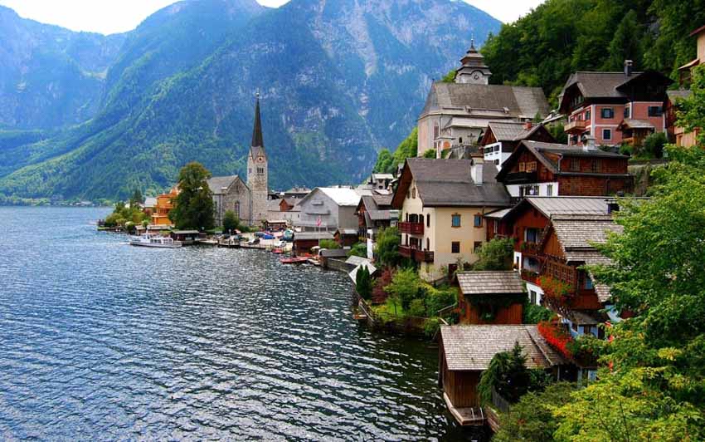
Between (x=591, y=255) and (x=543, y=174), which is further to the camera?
(x=543, y=174)

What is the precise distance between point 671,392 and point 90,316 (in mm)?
43325

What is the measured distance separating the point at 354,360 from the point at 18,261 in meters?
68.2

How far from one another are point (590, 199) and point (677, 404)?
82.3ft

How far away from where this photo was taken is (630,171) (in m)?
43.3

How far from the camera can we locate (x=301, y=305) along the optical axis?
1874 inches

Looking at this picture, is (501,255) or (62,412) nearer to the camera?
(62,412)

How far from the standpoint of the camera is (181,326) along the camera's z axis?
132ft

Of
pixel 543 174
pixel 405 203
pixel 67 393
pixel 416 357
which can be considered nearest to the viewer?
pixel 67 393

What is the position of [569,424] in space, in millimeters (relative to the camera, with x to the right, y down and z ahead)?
(5176, 4839, 12328)

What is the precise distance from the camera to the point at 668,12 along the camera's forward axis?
202ft

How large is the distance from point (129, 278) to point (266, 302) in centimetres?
2375

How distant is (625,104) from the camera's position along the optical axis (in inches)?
2213

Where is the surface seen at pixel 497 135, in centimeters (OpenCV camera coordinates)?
(1506, -885, 5375)

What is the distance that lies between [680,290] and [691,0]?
5863 centimetres

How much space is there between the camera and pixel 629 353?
1411 centimetres

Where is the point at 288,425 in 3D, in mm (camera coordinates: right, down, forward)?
(-2881, 9164, 23156)

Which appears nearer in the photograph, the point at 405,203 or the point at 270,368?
the point at 270,368

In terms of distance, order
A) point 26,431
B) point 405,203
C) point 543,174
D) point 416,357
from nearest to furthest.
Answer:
1. point 26,431
2. point 416,357
3. point 543,174
4. point 405,203

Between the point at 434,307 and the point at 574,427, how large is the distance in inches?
953

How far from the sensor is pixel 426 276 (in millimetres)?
43906

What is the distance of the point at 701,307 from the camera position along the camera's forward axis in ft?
43.0

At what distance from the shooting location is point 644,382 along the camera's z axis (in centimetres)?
1305
